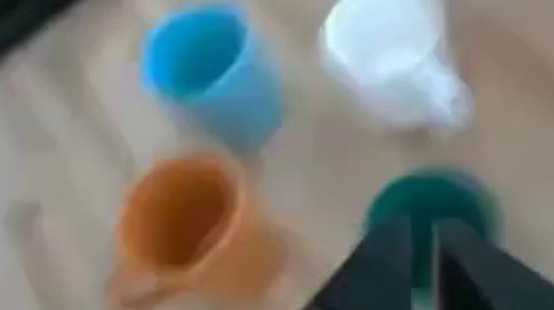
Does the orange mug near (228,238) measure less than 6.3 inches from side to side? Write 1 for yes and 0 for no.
1

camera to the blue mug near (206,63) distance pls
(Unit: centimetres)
53.6 centimetres

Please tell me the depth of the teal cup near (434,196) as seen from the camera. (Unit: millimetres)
388 millimetres

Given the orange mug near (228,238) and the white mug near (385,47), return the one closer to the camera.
the orange mug

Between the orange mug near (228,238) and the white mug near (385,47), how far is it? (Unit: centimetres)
17.9 centimetres

